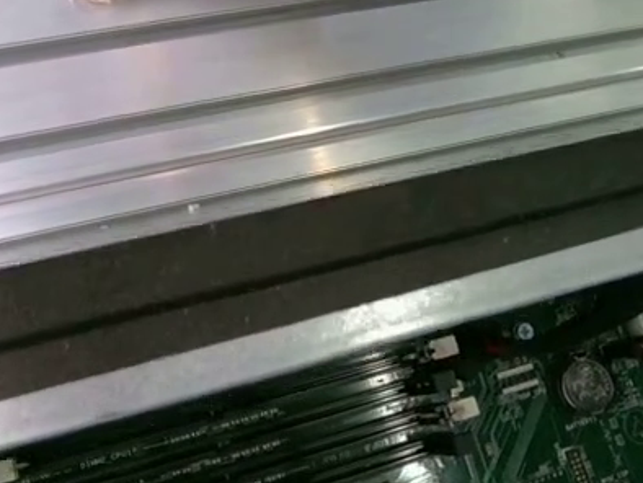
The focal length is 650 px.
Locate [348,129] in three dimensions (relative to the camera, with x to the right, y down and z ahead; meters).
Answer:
(0.011, -0.048, 0.282)

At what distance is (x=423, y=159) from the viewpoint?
0.938 feet

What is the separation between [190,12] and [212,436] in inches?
6.95

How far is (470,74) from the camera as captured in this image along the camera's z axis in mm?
303

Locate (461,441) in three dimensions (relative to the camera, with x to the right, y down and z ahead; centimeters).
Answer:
(4.4, 6.4, 21.1)

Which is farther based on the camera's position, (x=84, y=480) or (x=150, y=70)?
(x=150, y=70)

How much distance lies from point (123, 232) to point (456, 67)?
6.59 inches

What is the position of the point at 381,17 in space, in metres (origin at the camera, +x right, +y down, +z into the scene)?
(0.026, -0.102, 0.297)

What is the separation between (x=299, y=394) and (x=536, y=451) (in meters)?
0.088

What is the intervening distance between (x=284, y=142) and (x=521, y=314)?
0.116m

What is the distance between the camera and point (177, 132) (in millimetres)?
261

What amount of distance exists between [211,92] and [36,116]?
0.234ft

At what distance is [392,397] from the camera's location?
0.738 feet

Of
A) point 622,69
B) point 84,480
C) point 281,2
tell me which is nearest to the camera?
point 84,480

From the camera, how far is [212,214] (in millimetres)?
257

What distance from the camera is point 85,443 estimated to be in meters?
0.197

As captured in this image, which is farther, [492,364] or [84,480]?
[492,364]

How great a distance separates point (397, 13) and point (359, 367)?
16.7 cm

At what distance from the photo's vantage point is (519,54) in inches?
12.26

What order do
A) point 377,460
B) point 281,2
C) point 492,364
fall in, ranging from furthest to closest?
1. point 281,2
2. point 492,364
3. point 377,460

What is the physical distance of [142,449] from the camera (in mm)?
201

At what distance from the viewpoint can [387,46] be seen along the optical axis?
294mm
